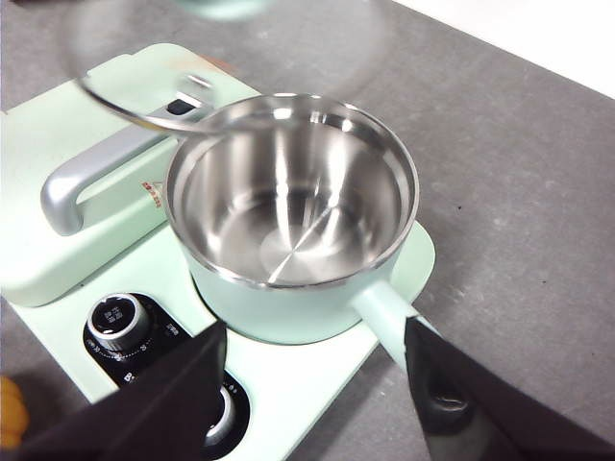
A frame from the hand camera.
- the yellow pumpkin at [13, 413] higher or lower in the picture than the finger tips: Lower.
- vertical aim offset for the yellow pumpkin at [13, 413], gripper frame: Down by 6 in.
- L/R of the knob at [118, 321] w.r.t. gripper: Left.
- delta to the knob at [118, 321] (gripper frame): Left by 5 in, down by 3 in, forward by 5 in.
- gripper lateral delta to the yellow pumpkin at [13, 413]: Left by 8 in.
